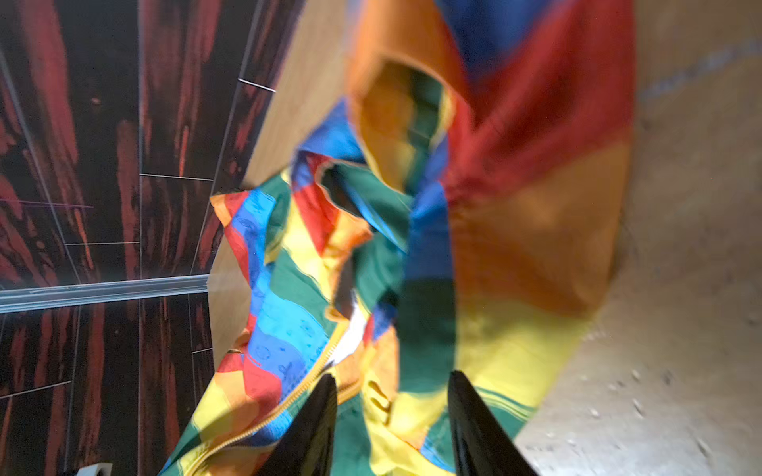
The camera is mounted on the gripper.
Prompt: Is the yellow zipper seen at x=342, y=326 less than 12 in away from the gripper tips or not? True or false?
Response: True

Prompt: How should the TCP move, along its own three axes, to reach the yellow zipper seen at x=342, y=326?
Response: 1.4 in left, 3.2 in down, 4.4 in forward

